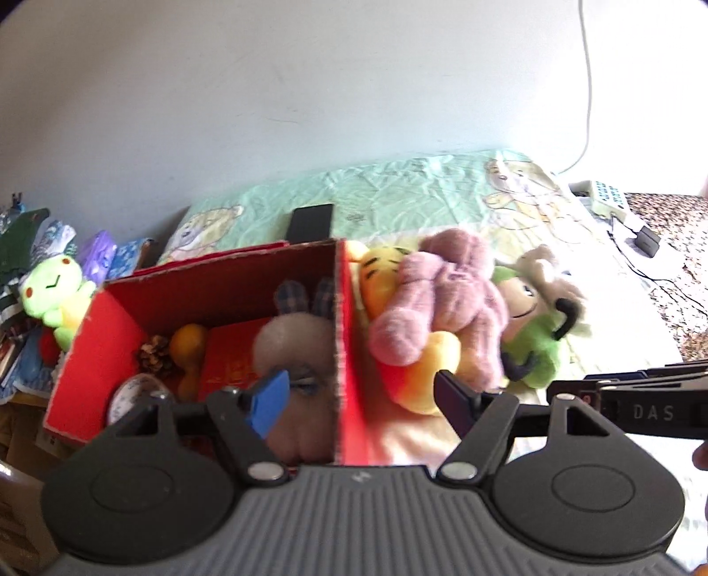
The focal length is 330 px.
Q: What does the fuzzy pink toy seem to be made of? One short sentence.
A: It seems to be made of soft plush fabric.
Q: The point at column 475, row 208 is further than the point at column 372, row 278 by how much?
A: 22.2 centimetres
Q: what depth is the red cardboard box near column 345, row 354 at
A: 21.2 centimetres
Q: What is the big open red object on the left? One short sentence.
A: It is a box with toys and other things inside.
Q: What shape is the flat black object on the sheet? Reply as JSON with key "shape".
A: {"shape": "rectangle"}
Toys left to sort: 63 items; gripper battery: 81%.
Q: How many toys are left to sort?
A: 63 items
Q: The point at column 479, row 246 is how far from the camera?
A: 27.0 centimetres
